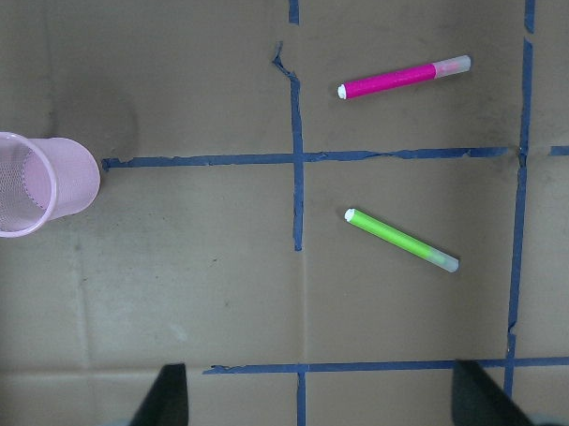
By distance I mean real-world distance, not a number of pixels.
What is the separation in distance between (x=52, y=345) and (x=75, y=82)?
29.4 centimetres

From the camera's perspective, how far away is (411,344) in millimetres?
490

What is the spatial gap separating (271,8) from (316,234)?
0.237 m

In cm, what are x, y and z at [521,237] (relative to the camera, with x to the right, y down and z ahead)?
(25.9, 2.7, 47.0)

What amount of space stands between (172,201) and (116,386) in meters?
0.228

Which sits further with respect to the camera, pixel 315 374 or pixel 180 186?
pixel 315 374

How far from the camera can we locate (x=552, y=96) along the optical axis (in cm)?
44.7

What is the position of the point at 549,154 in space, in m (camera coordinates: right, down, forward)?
(0.281, -0.062, 0.456)

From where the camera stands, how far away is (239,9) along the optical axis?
43.7 centimetres

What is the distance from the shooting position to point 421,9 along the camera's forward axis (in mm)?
436

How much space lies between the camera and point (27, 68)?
17.63 inches

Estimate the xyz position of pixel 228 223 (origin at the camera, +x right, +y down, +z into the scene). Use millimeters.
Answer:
(-61, 11, 471)

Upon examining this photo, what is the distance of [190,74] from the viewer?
44.7cm

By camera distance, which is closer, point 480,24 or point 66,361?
point 480,24

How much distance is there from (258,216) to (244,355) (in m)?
0.161

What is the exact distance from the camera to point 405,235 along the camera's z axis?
0.462m

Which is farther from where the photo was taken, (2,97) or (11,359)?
(11,359)

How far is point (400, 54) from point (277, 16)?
131 millimetres

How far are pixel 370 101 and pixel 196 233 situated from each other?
0.233 m

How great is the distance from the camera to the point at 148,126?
0.456 meters

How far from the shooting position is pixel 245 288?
0.482 metres
